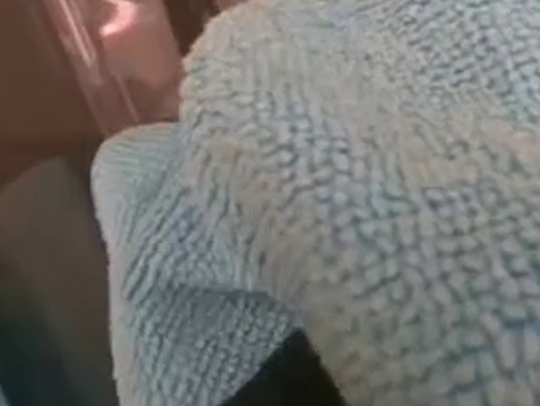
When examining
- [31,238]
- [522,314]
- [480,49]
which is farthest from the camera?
[31,238]

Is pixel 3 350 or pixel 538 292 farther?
pixel 3 350

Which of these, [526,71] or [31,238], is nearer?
[526,71]

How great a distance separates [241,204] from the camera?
0.261 feet

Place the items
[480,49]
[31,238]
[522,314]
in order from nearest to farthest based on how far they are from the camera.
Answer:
[522,314] < [480,49] < [31,238]

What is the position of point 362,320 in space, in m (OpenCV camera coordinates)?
(0.009, 0.012, 0.065)

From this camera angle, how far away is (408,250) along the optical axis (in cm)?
6.6

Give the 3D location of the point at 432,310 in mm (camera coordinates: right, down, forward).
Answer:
(16, 10, 62)

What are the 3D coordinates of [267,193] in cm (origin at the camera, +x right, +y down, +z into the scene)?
(0.0, -0.1, 7.6)

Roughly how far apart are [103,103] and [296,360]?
10.5cm

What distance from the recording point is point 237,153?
0.08 m

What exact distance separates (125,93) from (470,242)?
11.4 centimetres

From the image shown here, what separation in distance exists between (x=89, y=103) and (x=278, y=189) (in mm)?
100

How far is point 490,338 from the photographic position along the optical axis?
59 mm

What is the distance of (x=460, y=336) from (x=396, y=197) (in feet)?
0.06

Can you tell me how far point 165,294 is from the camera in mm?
112

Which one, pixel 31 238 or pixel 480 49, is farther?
pixel 31 238

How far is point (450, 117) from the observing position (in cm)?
7.6

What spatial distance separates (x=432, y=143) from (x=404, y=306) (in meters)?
0.02

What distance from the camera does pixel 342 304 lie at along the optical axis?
67mm

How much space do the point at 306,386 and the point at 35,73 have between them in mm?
123

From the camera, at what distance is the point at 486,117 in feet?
0.25

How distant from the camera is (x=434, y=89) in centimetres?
8.0
